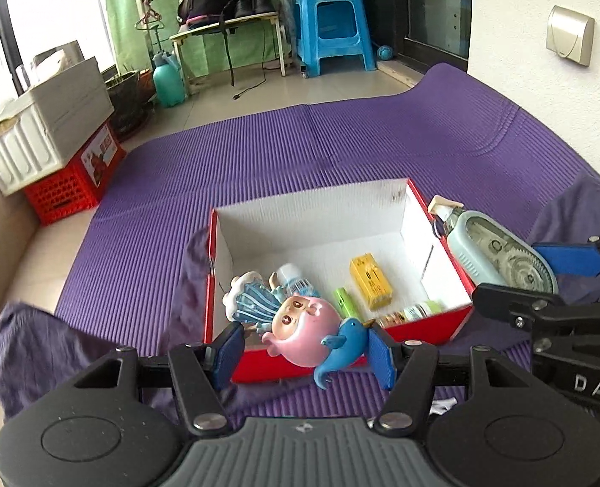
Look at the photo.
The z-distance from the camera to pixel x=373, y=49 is 133.0 cm.
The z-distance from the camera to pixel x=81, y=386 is 6.7 cm.
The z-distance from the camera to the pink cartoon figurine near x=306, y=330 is 12.5 cm.
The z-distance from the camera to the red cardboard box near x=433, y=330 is 30.9 cm.
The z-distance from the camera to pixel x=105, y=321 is 45.0 cm.
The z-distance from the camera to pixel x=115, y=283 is 51.2 cm.
